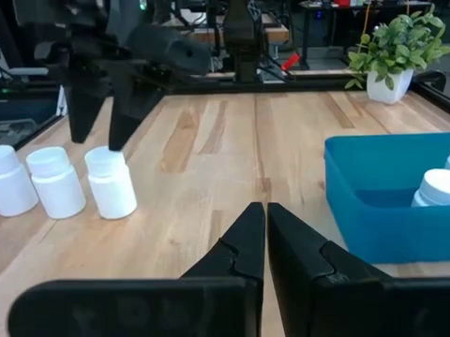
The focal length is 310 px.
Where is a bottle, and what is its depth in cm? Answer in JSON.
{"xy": [54, 178], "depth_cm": 30.7}
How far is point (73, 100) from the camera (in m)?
0.302
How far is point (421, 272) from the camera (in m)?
0.258
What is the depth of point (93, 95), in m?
0.312
